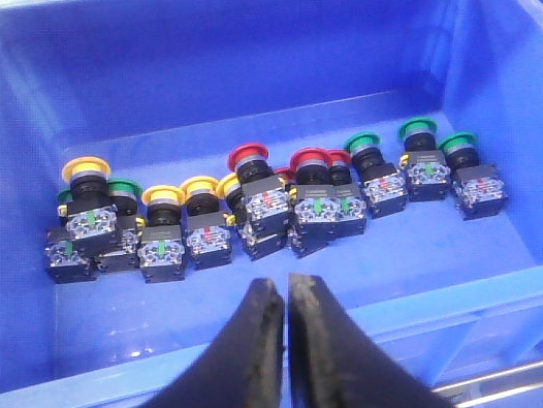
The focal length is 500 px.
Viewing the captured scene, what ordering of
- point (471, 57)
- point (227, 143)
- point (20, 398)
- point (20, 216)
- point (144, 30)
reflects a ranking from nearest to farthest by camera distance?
1. point (20, 398)
2. point (20, 216)
3. point (144, 30)
4. point (471, 57)
5. point (227, 143)

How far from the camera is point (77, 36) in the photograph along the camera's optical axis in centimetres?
42.4

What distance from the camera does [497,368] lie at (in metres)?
0.370

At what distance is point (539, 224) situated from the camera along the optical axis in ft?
1.357

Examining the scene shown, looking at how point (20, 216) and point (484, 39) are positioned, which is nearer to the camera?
point (20, 216)

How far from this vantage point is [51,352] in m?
0.392

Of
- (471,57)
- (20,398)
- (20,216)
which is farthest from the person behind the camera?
(471,57)

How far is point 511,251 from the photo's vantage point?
43.6cm

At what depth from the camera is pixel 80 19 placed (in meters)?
0.413

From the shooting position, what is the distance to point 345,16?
0.465 m

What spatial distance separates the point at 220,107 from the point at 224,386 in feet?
1.526

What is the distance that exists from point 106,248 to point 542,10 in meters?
0.379

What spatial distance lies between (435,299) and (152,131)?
14.41 inches

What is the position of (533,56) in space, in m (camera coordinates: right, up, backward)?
(0.199, 0.112, -0.381)

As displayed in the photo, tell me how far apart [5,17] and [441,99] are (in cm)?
41.0

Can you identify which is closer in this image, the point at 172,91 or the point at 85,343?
the point at 85,343

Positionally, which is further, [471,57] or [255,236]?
[471,57]

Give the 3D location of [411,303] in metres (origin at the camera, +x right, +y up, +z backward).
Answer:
(0.068, -0.048, -0.244)

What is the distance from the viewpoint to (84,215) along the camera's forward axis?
39.7 centimetres

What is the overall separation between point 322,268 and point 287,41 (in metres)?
0.213

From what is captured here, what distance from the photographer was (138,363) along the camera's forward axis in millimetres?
230

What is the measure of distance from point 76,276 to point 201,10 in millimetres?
244

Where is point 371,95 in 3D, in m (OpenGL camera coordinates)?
(0.110, 0.120, -0.554)
